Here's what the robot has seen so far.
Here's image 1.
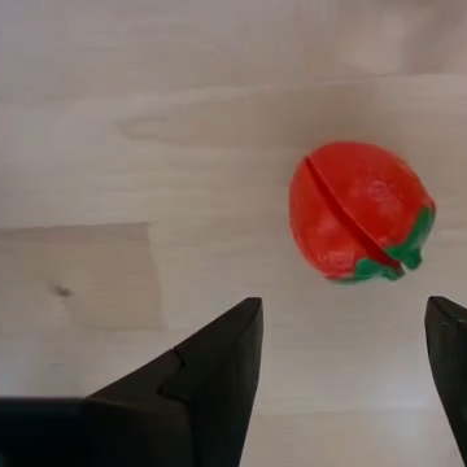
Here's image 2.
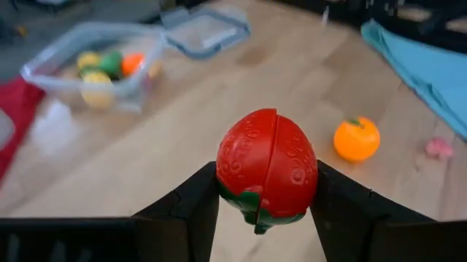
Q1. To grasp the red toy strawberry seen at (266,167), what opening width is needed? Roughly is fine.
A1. Maybe 4 cm.

